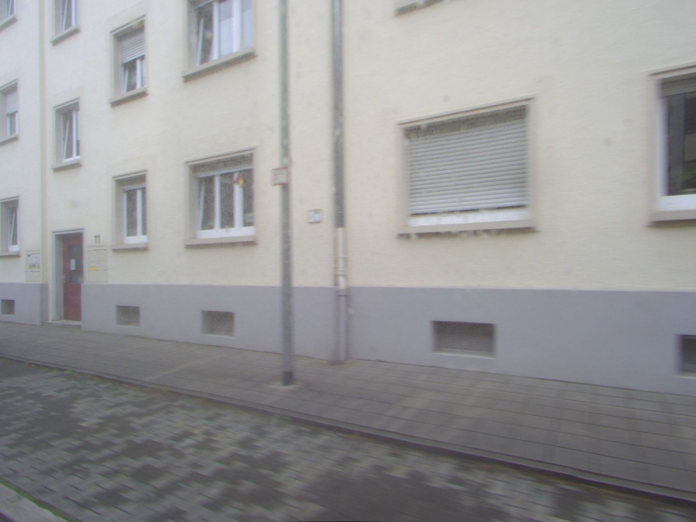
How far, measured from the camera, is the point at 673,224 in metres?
4.62

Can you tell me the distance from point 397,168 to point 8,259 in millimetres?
11759

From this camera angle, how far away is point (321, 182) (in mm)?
6597

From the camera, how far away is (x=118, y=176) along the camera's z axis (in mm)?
9194

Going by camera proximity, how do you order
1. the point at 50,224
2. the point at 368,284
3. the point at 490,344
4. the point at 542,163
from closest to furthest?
the point at 542,163
the point at 490,344
the point at 368,284
the point at 50,224

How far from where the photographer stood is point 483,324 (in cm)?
551

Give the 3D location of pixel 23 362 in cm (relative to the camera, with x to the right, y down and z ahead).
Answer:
(-546, 164, 702)

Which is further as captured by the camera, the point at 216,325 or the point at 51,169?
the point at 51,169

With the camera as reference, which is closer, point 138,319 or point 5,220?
point 138,319

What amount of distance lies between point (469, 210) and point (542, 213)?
36.8 inches

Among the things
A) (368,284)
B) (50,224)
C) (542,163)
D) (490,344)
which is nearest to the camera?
(542,163)

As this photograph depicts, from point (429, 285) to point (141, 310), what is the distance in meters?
6.19

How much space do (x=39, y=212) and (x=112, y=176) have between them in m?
3.29

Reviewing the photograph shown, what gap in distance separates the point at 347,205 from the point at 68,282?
8.39 m

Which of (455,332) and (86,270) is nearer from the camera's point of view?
(455,332)

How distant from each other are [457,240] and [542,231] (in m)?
1.03

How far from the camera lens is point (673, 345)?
14.9 ft

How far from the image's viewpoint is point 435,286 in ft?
19.3

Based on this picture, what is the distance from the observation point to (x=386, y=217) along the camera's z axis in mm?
6274

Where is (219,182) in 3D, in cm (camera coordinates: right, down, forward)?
(-242, -143, 798)

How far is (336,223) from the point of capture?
6.57 m

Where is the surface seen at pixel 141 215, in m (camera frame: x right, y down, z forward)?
(-4.48, -0.95, 9.15)

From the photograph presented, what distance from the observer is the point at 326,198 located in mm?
6540
